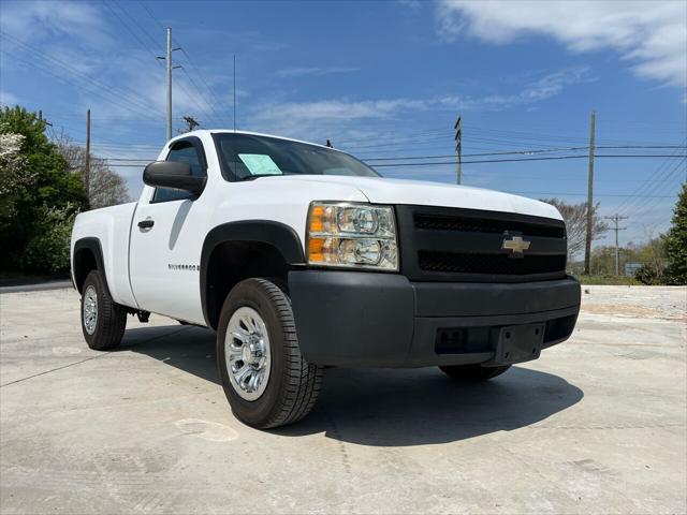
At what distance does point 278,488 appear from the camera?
8.11 feet

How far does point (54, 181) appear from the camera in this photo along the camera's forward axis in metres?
29.5

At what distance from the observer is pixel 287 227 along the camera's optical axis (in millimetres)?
2893

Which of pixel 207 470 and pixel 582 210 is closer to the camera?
pixel 207 470

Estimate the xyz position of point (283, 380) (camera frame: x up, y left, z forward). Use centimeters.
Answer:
(-65, 32, 292)

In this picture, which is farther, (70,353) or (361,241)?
(70,353)

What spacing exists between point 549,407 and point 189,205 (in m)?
2.92

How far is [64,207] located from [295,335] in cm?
3015

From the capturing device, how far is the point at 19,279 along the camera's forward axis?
2520 cm

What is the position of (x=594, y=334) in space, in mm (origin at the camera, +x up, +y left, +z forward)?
(-1076, -3513, 7688)

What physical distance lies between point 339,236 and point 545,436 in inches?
69.3

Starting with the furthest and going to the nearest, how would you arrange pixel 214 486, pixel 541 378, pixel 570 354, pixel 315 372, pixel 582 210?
pixel 582 210, pixel 570 354, pixel 541 378, pixel 315 372, pixel 214 486

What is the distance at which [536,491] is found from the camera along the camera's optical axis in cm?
249

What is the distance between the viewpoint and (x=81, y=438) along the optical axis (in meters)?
3.09

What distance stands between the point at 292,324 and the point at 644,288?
1834 centimetres

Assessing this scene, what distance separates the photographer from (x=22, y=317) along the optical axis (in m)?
8.53

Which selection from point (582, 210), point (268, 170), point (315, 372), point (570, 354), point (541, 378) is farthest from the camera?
point (582, 210)

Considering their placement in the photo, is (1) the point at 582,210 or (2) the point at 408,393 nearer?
(2) the point at 408,393

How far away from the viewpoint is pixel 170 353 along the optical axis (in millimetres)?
5578

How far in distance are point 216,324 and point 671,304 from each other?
40.3 feet

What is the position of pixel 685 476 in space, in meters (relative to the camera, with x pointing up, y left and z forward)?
(-1.11, -1.72, 2.76)

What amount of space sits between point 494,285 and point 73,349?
4629 mm

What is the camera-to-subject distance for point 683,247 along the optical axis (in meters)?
28.4
